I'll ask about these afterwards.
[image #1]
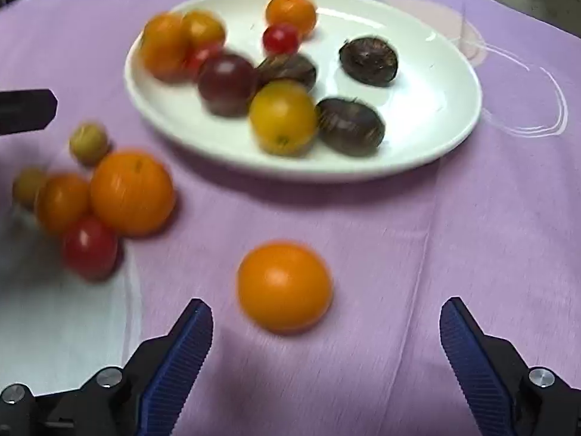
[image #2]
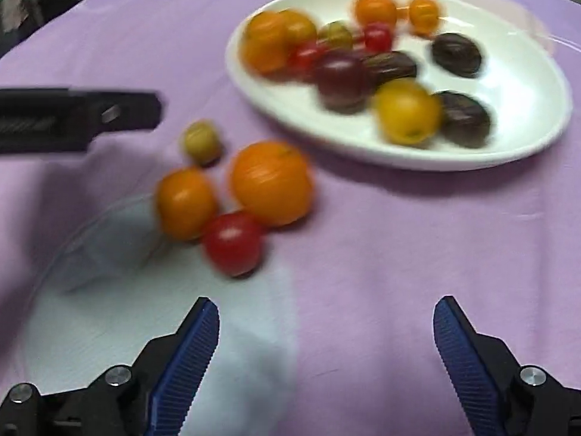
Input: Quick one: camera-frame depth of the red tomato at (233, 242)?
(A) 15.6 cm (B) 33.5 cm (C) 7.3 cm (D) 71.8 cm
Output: (A) 15.6 cm
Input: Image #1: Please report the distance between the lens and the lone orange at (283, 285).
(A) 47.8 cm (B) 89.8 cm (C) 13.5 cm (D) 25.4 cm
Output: (C) 13.5 cm
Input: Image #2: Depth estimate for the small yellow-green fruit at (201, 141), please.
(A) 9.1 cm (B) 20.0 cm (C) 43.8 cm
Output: (B) 20.0 cm
